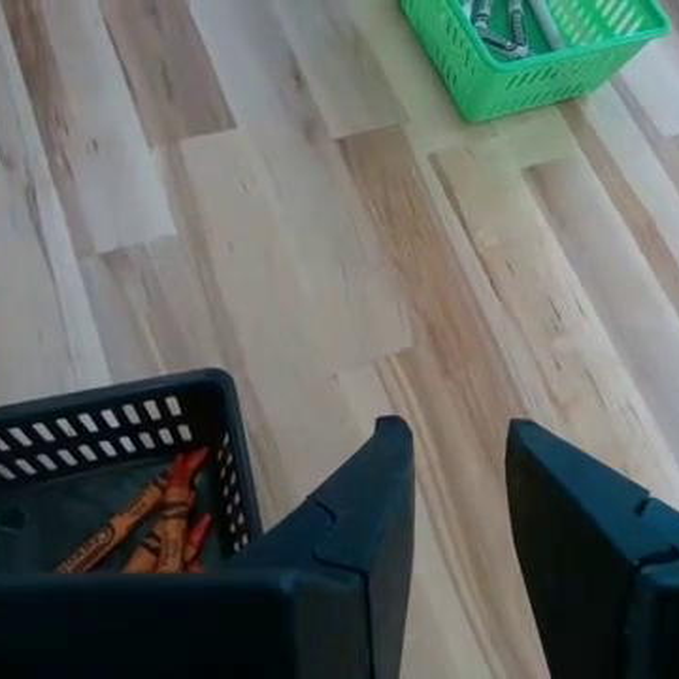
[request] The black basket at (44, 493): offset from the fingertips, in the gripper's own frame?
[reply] You'd move 5.9 inches left, 3.1 inches down and 3.8 inches forward.
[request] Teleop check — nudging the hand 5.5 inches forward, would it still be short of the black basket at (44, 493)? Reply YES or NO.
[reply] NO
